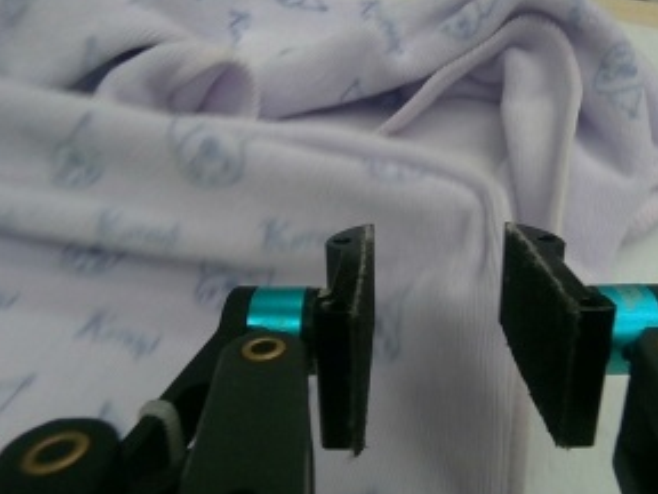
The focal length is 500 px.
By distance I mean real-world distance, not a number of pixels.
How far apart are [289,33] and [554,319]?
0.660 ft

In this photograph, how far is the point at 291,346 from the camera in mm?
70

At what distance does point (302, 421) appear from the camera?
0.184 feet

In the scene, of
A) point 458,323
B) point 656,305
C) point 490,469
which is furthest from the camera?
point 458,323

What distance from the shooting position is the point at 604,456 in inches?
4.99

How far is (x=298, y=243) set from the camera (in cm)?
15.5

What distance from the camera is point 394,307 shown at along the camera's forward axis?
139 mm

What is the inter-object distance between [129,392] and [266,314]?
0.08 meters

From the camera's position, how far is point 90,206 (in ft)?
0.57

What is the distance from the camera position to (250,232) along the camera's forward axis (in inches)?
6.31

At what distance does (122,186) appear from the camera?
0.567ft

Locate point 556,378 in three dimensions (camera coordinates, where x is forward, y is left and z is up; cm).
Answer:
(7.5, -3.6, -2.1)

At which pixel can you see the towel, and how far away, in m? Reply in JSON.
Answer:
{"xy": [133, 170], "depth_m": 0.171}

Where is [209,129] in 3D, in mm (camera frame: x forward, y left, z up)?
(165, 38, 38)

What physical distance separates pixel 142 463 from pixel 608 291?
0.07 metres

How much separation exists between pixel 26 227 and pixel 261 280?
8.4 cm

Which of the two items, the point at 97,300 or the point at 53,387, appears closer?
the point at 53,387

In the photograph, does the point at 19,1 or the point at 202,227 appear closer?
the point at 202,227
